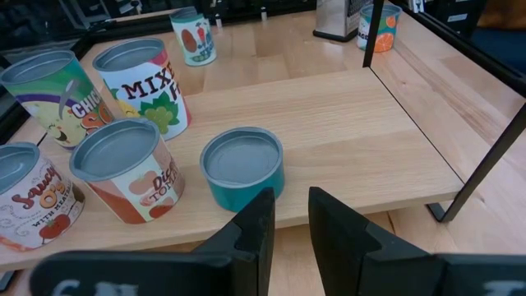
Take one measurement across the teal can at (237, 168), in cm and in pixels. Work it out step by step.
True size ≈ 5.9 cm
Edge pixels: (207, 180), (283, 152)
Apparent size = sqrt((283 - 207)^2 + (180 - 152)^2) = 81 px
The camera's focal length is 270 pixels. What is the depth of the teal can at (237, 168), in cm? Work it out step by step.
Depth = focal length * true size / apparent size = 270 * 5.9 / 81 = 19.7 cm
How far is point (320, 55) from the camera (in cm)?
47.2
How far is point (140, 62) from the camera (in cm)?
22.4
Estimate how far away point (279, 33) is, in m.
0.559
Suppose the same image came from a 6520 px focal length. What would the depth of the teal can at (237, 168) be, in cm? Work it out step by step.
Depth = focal length * true size / apparent size = 6520 * 5.9 / 81 = 474.9 cm
